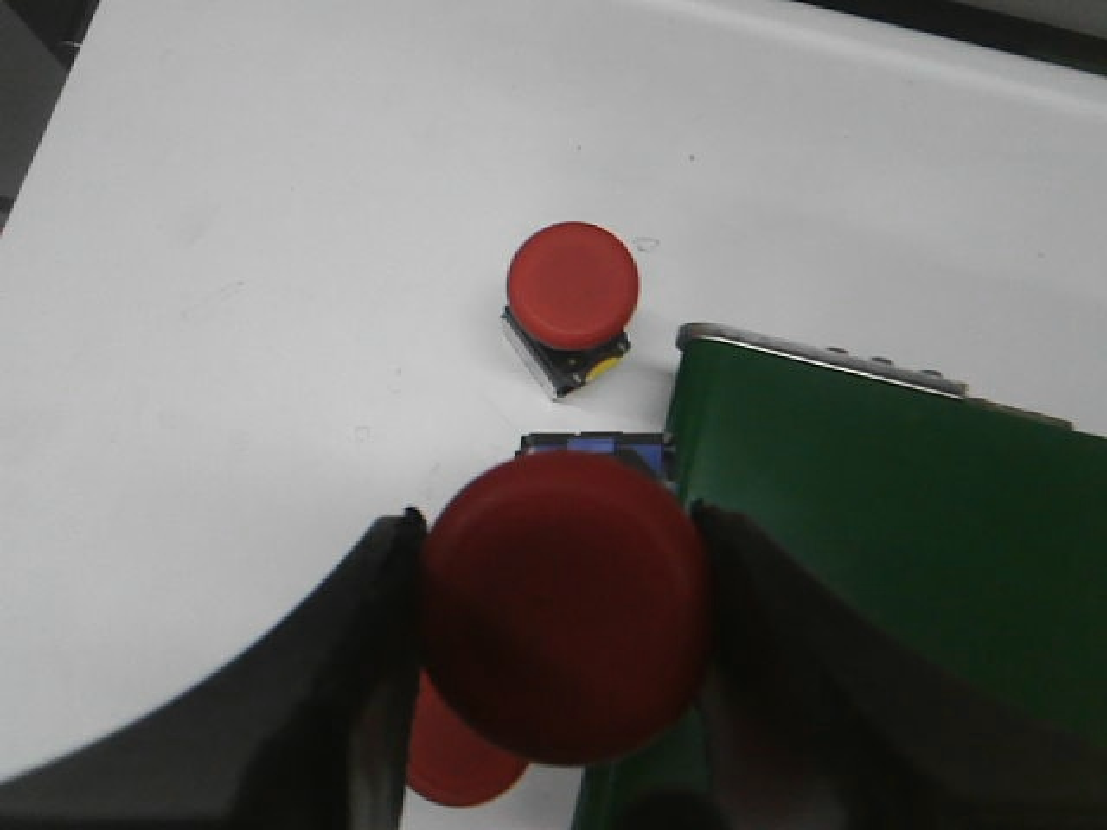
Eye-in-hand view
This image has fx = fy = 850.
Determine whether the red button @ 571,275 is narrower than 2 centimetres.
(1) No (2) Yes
(1)
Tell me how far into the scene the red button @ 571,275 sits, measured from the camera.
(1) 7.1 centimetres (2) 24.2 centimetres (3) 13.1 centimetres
(2)
